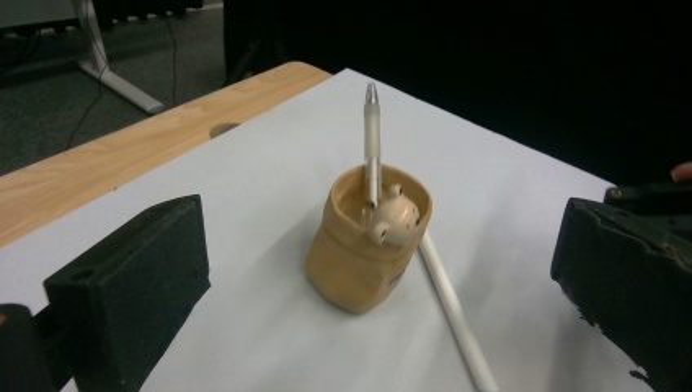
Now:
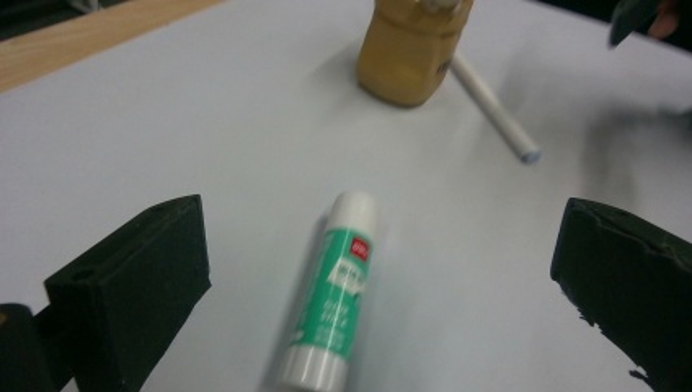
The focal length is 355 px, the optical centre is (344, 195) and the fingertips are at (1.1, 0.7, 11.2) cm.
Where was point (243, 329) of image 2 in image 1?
out of view
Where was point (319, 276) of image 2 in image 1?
out of view
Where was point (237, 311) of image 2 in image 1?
out of view
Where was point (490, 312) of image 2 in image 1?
out of view
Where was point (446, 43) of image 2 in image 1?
[397, 264]
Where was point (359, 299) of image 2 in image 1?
out of view
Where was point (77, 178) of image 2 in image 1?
out of view
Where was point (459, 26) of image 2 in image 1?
[412, 250]
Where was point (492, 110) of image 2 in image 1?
[452, 316]
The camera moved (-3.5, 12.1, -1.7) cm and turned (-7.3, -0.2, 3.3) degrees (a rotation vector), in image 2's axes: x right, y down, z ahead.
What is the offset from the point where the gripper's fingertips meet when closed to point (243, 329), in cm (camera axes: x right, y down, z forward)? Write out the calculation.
Same point in image 1: out of view, so can't triangulate
Depth by eye ≈ 15.3 cm
Right of the camera = (x - centre x) * depth / focal length = (243 - 344) * 15.3 / 355 = -4.4 cm
Down from the camera = (y - centre y) * depth / focal length = (329 - 195) * 15.3 / 355 = 5.8 cm
Offset = (right, down, depth) - fingertips = (-4.4, 5.8, 15.3) - (1.1, 0.7, 11.2) = (-5.5, 5.1, 4.1) cm
Between the fingers? no
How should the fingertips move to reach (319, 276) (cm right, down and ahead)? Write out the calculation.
Same point in image 1: out of view, so can't triangulate
Depth by eye ≈ 15.1 cm
Right of the camera = (x - centre x) * depth / focal length = (319 - 344) * 15.1 / 355 = -1.1 cm
Down from the camera = (y - centre y) * depth / focal length = (276 - 195) * 15.1 / 355 = 3.4 cm
Offset = (right, down, depth) - fingertips = (-1.1, 3.4, 15.1) - (1.1, 0.7, 11.2) = (-2.2, 2.7, 3.9) cm
Between the fingers? no
